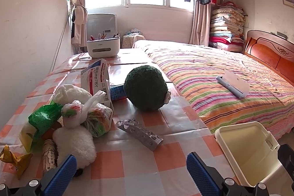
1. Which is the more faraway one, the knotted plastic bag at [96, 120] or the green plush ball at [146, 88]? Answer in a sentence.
The farther one is the green plush ball.
